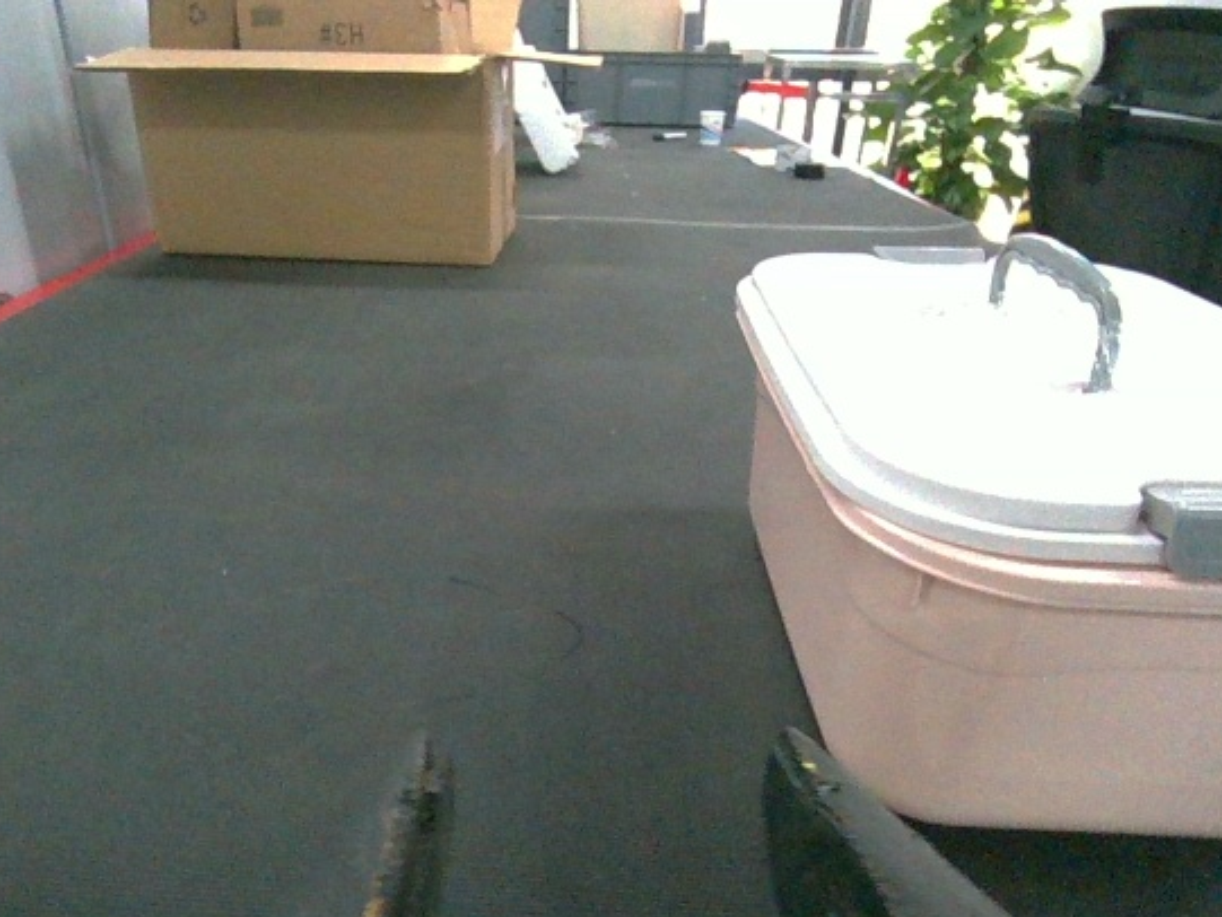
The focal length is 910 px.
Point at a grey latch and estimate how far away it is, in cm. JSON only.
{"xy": [1186, 513], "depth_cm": 25.8}
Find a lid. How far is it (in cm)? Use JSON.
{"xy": [940, 452], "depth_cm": 29.6}
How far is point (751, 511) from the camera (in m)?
0.61
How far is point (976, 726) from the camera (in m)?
0.32
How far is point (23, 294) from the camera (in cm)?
104.0
